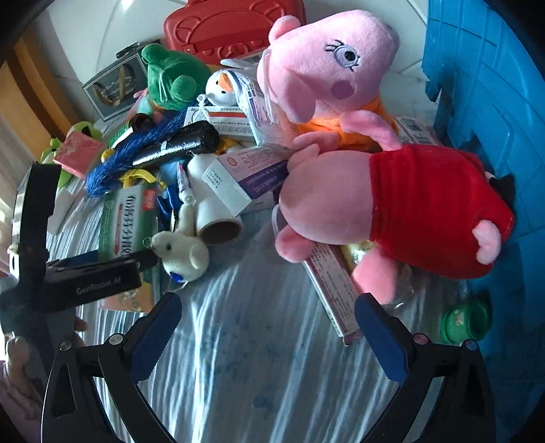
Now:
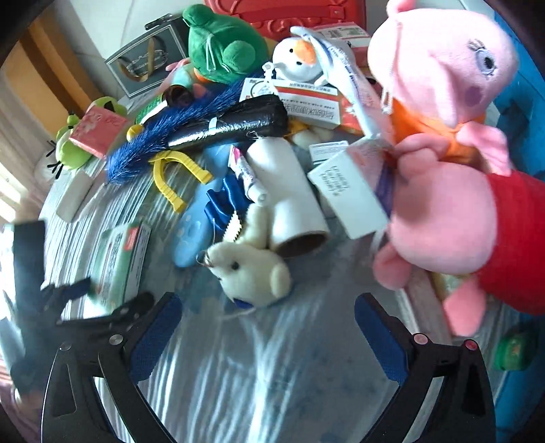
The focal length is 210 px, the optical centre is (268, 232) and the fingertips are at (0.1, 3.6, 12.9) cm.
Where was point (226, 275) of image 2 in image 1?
[164, 255]
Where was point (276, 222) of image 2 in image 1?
[198, 215]
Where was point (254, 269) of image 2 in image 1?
[181, 248]
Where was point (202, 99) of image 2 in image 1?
[159, 124]
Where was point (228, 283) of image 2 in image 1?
[165, 260]
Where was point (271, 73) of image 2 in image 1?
[204, 103]
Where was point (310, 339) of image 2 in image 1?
[231, 305]
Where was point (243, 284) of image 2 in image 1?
[174, 260]
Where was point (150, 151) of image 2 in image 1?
[119, 170]
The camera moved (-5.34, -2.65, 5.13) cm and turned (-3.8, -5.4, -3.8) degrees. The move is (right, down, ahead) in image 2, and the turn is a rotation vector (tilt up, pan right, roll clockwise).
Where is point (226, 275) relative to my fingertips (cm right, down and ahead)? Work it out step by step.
In image 1: (164, 255)
Lens distortion: small
With the camera's turn undone = (164, 255) rotated by (3.8, 5.4, 3.8) degrees = (187, 234)
Parallax in y = 234 - 275 = -41 px
Pixels from centre = 234 - 232 = 2 px
Depth = (focal length * move down - pixels from centre * move ahead) / parallax = (210 * (-2.65) - 2 * 5.13) / (-41) = (-556.5 - 10.26) / (-41) = -566.76 / (-41) = 13.8 cm
Right of the camera = (x - centre x) * depth / focal length = (226 - 268) * 13.8 / 210 = -2.8 cm
Down from the camera = (y - centre y) * depth / focal length = (275 - 232) * 13.8 / 210 = 2.8 cm
Offset = (right, down, depth) - fingertips = (-2.8, 2.8, 13.8) - (0.1, 3.6, 12.9) = (-2.9, -0.8, 0.9) cm
Would closing now pinch that exact spot? maybe
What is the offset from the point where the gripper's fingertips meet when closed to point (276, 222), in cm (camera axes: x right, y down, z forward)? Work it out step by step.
In image 1: (198, 215)
Lens distortion: too large to triangulate
Depth ~ 14.4 cm
Right of the camera = (x - centre x) * depth / focal length = (276 - 268) * 14.4 / 210 = 0.5 cm
Down from the camera = (y - centre y) * depth / focal length = (222 - 232) * 14.4 / 210 = -0.7 cm
Offset = (right, down, depth) - fingertips = (0.5, -0.7, 14.4) - (0.1, 3.6, 12.9) = (0.4, -4.3, 1.5) cm
Would closing now pinch that exact spot? no
